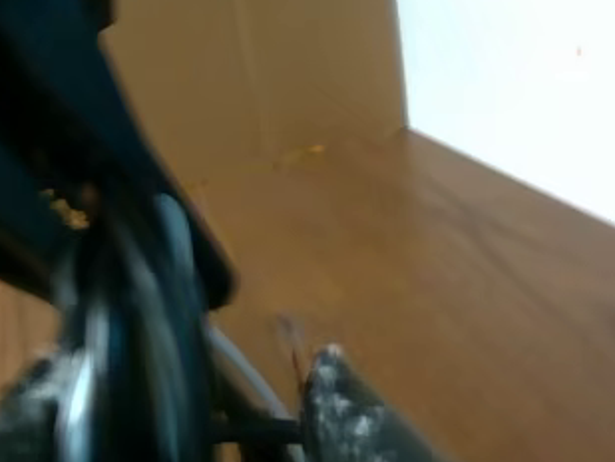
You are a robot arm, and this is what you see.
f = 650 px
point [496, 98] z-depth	81.7 cm
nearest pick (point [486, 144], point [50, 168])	point [50, 168]
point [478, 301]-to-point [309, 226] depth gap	17.5 cm
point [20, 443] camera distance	6.8 cm
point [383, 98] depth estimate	100.6 cm
